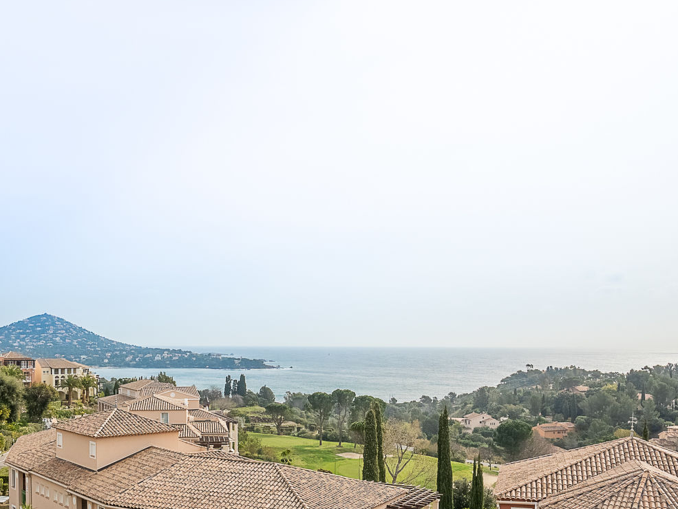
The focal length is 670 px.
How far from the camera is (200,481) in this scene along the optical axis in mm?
24044

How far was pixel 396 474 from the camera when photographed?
2044 inches

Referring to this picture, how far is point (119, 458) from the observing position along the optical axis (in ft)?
91.8

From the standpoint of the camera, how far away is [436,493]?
2652cm

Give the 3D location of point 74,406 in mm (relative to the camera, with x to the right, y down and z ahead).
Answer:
(-30574, 17745, 74054)

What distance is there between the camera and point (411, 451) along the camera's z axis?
61.4 meters

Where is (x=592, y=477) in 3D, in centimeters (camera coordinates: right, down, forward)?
(956, 856, 2500)

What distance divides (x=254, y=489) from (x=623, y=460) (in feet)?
48.7

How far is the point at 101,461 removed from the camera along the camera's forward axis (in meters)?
27.4

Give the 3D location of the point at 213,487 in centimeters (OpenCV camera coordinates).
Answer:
(-465, 867, 2347)

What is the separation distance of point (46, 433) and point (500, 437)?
49.9 m

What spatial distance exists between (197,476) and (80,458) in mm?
7217

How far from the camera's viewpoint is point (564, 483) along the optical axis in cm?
2515

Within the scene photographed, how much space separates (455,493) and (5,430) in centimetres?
4132

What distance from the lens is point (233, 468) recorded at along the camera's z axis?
2499cm

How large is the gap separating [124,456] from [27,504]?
7317mm

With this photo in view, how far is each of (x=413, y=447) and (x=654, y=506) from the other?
4693 centimetres

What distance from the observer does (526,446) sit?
69.6 meters
